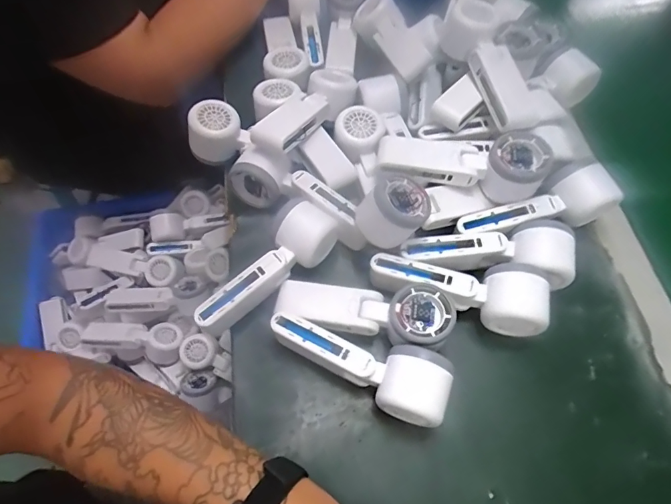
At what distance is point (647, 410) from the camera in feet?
1.273

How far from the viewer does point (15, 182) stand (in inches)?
50.17

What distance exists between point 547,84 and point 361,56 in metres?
0.229

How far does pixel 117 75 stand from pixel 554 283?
549mm

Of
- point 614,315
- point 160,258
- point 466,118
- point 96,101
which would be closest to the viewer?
point 614,315

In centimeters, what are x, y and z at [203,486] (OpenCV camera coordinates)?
(-9.1, 16.2, 29.1)

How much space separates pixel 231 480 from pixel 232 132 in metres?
0.343

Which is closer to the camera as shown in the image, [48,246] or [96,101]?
[96,101]

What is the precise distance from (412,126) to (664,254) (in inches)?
21.93

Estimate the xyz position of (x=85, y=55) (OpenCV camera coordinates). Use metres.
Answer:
(-0.280, -0.220, 0.481)

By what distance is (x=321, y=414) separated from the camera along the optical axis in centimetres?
38.8

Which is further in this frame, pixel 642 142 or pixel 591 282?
pixel 642 142

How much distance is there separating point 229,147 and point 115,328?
40.1cm

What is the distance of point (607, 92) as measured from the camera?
2.506ft

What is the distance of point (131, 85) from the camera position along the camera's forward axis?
558 millimetres

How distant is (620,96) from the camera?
29.84 inches

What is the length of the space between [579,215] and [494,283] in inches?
4.91

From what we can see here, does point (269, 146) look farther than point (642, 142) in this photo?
No

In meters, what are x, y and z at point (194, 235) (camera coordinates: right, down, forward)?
(-0.248, -0.029, 0.753)

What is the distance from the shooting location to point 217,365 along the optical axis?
683 mm

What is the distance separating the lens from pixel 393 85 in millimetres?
505

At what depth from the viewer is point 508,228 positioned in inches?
17.24

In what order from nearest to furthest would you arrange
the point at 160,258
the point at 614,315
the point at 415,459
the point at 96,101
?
the point at 415,459
the point at 614,315
the point at 96,101
the point at 160,258
